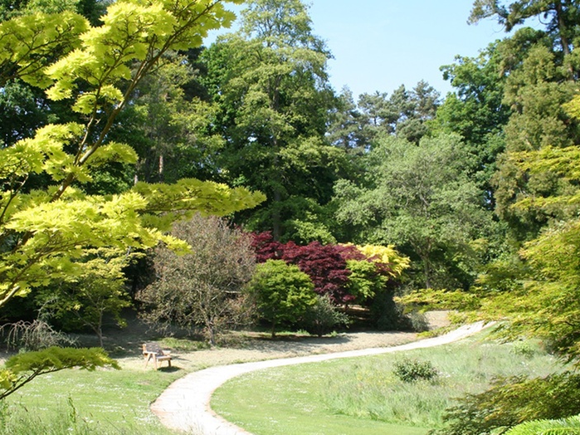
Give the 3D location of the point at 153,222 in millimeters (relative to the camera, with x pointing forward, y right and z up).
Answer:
(3601, -956, -38)

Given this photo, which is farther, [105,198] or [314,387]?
[314,387]

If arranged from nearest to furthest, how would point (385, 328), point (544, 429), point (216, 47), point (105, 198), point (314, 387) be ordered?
point (544, 429)
point (105, 198)
point (314, 387)
point (385, 328)
point (216, 47)

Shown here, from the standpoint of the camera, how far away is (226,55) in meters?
31.6

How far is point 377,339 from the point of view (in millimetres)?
22119

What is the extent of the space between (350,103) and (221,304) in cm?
4456

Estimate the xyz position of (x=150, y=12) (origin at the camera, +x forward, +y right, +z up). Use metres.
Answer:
(3.01, -0.82, 1.20)

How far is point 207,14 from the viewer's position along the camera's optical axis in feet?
11.5

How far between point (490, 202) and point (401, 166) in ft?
38.5

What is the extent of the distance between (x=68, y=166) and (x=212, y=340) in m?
15.9

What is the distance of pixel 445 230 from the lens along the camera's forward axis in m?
27.2

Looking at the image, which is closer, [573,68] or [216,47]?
[573,68]

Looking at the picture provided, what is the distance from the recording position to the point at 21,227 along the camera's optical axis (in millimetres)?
2725

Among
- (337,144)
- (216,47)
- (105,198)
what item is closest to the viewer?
(105,198)

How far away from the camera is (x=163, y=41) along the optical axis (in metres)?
3.49

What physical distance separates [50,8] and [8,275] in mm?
16909

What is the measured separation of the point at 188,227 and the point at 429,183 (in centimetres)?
1557

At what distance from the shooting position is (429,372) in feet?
42.2

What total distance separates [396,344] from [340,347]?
258cm

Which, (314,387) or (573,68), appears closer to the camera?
(314,387)

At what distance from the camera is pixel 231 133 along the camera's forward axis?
29.7m

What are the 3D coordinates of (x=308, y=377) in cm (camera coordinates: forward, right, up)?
(1377, 49, -430)

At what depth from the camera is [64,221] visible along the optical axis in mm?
2612
